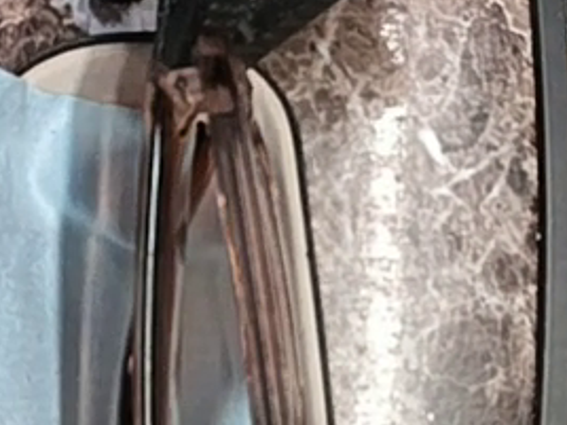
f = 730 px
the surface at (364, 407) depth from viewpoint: 0.146 meters
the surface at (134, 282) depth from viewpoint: 0.124 meters
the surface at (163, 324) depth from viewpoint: 0.121 meters
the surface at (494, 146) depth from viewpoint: 0.159 meters
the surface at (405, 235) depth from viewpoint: 0.153 meters
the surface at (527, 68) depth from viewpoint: 0.163 meters
